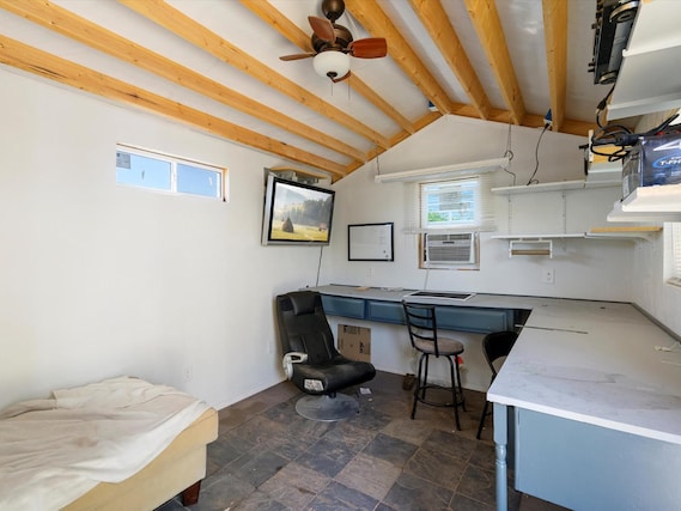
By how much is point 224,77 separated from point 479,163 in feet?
7.20

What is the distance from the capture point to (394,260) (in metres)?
3.93

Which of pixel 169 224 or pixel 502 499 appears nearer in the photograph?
pixel 502 499

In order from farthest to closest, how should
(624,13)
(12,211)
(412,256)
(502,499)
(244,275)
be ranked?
(412,256) > (244,275) > (12,211) > (502,499) > (624,13)

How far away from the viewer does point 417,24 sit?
80.7 inches

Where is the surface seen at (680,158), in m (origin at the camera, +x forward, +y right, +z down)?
(0.89, 0.86, -0.25)

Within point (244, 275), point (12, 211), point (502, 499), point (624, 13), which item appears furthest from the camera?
point (244, 275)

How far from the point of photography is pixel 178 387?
8.56ft

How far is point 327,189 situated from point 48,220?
260 centimetres

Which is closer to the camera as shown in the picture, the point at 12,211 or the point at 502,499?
the point at 502,499

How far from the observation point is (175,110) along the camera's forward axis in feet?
7.92

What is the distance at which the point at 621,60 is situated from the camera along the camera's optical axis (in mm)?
989

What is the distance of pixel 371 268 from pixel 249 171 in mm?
1811

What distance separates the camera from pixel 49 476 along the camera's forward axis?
126 centimetres

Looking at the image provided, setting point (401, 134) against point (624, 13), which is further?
point (401, 134)

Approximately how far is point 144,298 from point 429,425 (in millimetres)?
2390

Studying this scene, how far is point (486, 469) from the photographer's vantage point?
2165 mm

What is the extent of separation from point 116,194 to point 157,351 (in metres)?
1.17

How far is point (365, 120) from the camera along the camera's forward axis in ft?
10.8

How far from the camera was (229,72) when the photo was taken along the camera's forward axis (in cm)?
222

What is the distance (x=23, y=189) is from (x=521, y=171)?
3.76m

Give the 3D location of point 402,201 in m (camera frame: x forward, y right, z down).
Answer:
(3.87, 0.70, -0.61)

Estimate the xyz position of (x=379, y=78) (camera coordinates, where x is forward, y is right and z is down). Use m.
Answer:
(2.63, 0.30, -1.37)
